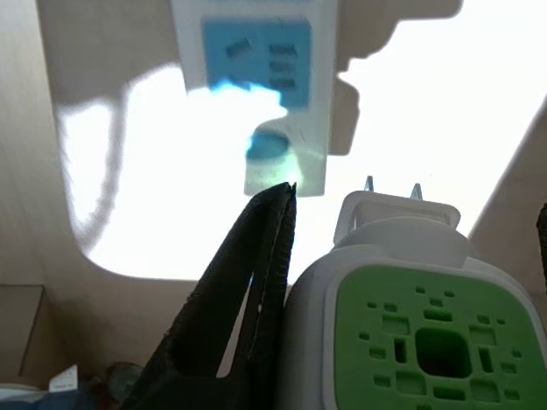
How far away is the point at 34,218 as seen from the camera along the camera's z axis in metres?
1.385

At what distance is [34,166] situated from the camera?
128.6 cm

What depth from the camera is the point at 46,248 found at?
1445 millimetres

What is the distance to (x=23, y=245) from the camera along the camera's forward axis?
4.720ft

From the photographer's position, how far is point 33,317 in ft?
4.896

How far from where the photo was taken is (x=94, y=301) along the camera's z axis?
1.579 metres

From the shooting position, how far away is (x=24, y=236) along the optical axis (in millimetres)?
1417
